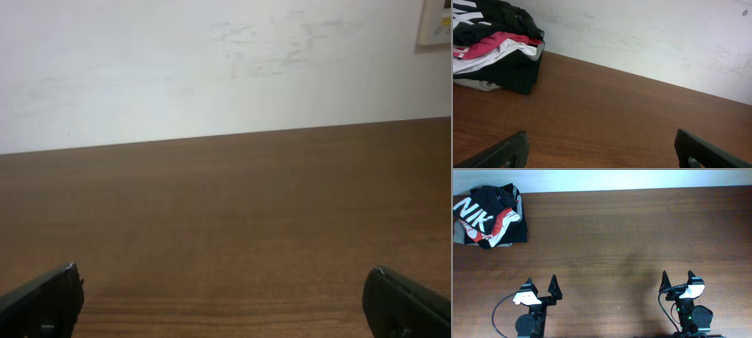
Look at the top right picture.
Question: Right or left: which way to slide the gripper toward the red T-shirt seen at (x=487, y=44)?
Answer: left

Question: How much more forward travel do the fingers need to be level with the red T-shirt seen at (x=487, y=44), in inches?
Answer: 10.0

